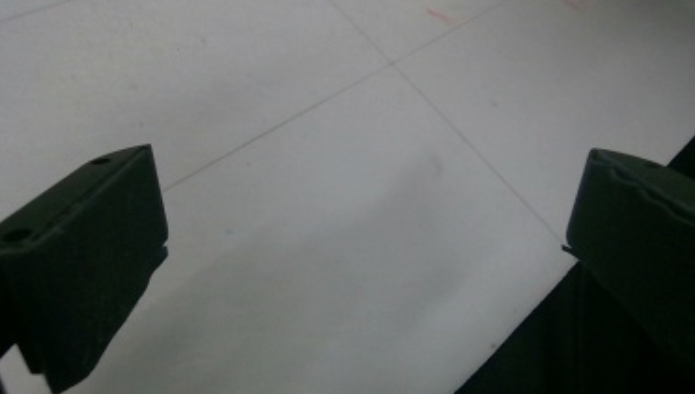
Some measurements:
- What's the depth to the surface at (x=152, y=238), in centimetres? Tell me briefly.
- The surface at (x=152, y=238) is at a depth of 7.9 centimetres.
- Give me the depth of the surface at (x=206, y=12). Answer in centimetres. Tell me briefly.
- The distance between the lens and the surface at (x=206, y=12) is 16.9 centimetres.
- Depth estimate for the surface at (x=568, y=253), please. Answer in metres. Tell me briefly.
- The depth of the surface at (x=568, y=253) is 0.154 metres.
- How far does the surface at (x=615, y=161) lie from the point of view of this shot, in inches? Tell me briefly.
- From where the picture was taken, the surface at (x=615, y=161) is about 3.0 inches away.
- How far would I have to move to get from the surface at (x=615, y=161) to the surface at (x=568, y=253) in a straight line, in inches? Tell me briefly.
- distance from the surface at (x=615, y=161) to the surface at (x=568, y=253) is roughly 3.6 inches
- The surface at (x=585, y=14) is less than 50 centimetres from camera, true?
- yes
